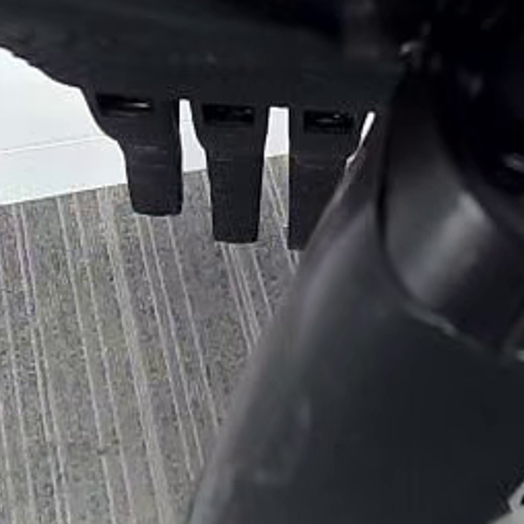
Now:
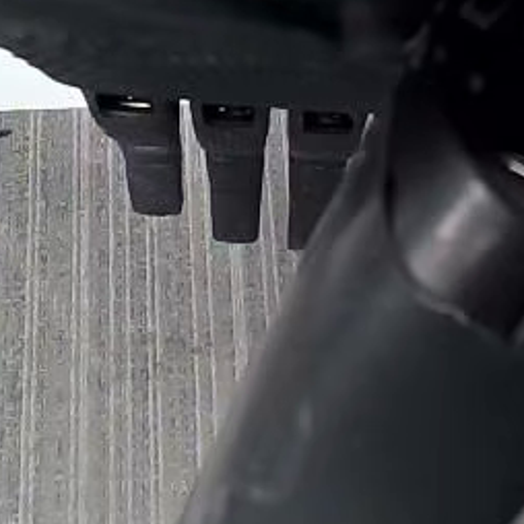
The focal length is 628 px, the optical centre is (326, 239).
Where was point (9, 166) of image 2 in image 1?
out of view
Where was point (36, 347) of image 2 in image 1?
out of view
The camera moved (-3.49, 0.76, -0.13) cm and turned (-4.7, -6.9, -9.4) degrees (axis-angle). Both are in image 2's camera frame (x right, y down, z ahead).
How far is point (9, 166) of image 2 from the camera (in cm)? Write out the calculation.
Same point in image 1: out of view, so can't triangulate
Depth by eye ≈ 73.1 cm
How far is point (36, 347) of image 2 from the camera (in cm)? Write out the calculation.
Same point in image 1: out of view, so can't triangulate
Depth by eye ≈ 67.7 cm
